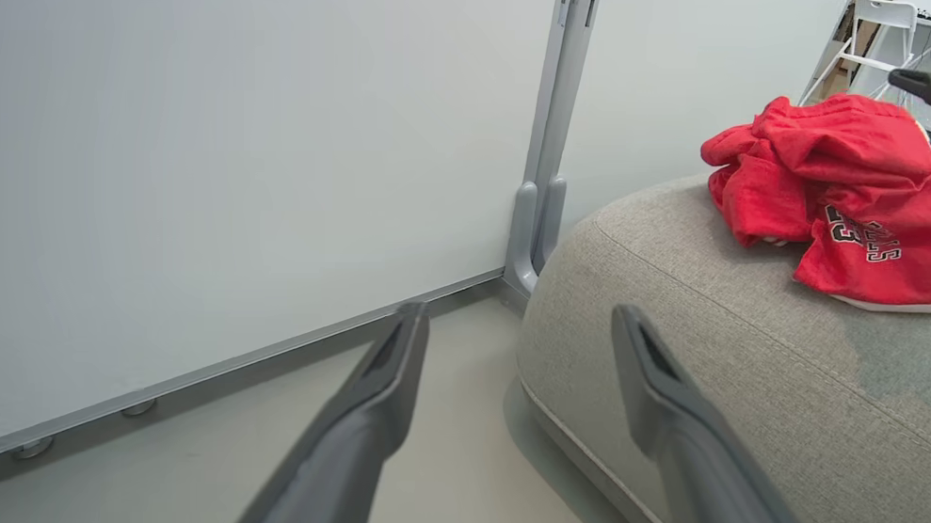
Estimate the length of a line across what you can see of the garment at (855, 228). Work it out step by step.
Actual size ≈ 20.4 cm
Opposite edges: (778, 99), (904, 310)
Size in pixels = √((904 - 778)² + (310 - 99)²) = 246 px
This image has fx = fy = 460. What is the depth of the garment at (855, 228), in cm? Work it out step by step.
Depth = focal length · actual size / size in pixels = 460 · 20.4 / 246 = 38.1 cm
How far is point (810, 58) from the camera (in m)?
1.158
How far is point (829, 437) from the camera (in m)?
0.305
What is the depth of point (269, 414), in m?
0.583
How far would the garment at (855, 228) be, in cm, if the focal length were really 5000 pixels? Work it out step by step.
Depth = focal length · actual size / size in pixels = 5000 · 20.4 / 246 = 414.6 cm
